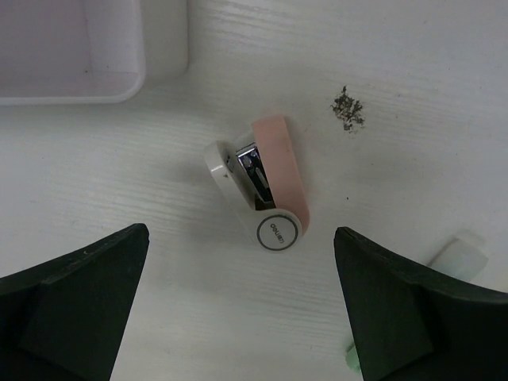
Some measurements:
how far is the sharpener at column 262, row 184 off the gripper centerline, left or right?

1.1 cm to the right.

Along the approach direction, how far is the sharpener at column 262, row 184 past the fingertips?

2.0 cm.

